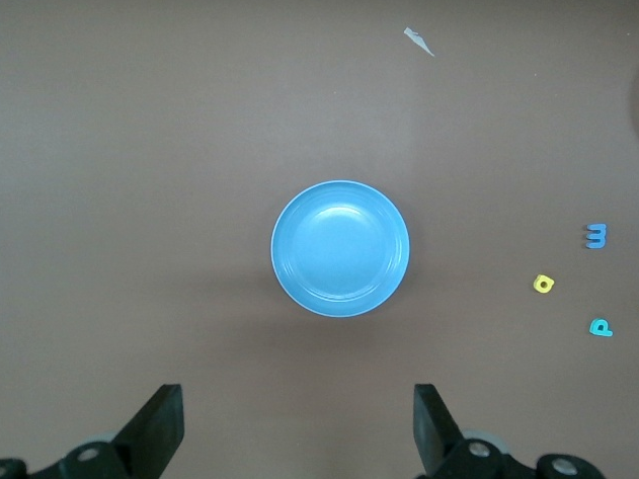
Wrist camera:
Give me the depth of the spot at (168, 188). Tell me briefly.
Approximately 57.2 centimetres.
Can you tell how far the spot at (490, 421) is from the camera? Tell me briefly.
61.2 centimetres from the camera.
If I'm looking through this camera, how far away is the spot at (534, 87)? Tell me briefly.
Maybe 55.5 centimetres.
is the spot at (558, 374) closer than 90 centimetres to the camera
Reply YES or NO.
YES
